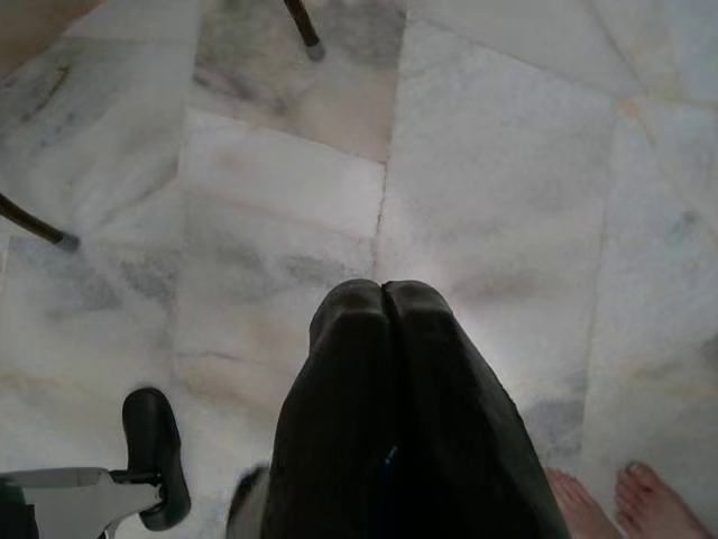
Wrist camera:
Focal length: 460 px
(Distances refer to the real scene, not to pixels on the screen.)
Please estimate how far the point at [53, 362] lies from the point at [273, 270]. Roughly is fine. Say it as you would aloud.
thirty-five centimetres
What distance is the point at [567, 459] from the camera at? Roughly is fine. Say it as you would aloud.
sixty-four centimetres
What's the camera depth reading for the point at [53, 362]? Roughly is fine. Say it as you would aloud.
sixty-six centimetres
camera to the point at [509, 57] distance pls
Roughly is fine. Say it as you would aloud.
sixty-seven centimetres
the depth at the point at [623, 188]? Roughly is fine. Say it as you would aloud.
sixty-six centimetres
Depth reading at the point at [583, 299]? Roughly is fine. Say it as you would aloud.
sixty-five centimetres
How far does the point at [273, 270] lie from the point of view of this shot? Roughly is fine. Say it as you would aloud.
sixty-five centimetres
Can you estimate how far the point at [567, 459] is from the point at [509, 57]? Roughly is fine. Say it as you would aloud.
fifty-nine centimetres
